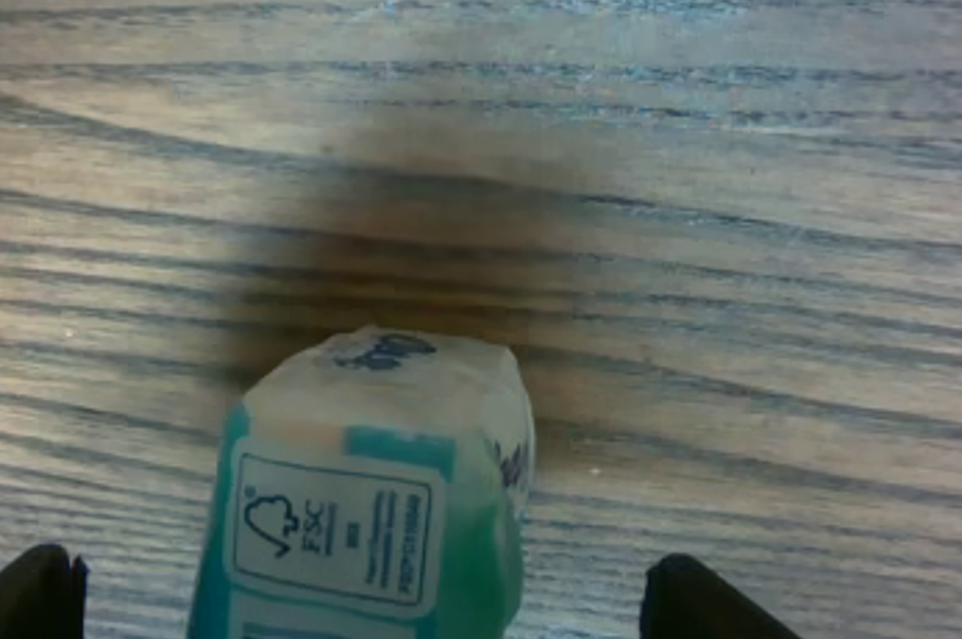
In the gripper frame, how far must I translate up or down so I'm aligned with the teal packet? Answer in a sentence.
In the end effector frame, the vertical misalignment between the approach axis and the teal packet is 0.018 meters up.

Tell me the sideways offset of the teal packet relative to the end effector. Answer in a sentence.
The arm's lateral step to align the jaws with the teal packet is 0.002 meters to the left.

